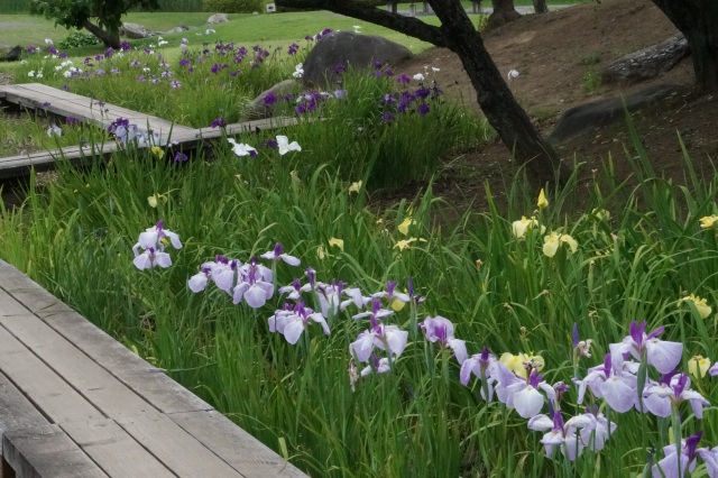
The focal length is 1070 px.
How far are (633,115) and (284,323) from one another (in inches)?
163

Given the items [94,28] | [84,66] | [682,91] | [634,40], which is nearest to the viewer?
[682,91]

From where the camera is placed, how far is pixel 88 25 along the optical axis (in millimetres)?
18609

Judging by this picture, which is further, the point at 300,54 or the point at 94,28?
the point at 94,28

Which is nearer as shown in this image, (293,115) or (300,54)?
(293,115)

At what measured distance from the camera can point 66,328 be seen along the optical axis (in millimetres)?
3205

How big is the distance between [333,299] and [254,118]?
6.40 metres

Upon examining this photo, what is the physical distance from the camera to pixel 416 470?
226cm

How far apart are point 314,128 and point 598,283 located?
317 cm

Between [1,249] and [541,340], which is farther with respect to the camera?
[1,249]

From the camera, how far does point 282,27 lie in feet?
69.9

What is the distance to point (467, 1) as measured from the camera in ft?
105

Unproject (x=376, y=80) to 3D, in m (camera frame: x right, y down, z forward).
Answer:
(0.12, -1.08, 7.30)

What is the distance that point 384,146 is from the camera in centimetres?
580

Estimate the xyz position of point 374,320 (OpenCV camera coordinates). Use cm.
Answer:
(3, 17, 222)

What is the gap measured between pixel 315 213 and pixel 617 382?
2503 mm

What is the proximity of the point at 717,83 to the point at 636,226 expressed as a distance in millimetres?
2971

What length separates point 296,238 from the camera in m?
3.82

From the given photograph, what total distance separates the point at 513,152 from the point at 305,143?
1381 mm

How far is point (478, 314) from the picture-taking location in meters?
2.92

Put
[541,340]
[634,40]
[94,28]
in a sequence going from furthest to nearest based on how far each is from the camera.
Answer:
[94,28] > [634,40] > [541,340]

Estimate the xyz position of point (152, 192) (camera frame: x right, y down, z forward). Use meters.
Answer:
(-0.94, -0.21, 4.84)

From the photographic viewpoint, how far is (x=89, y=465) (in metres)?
2.23
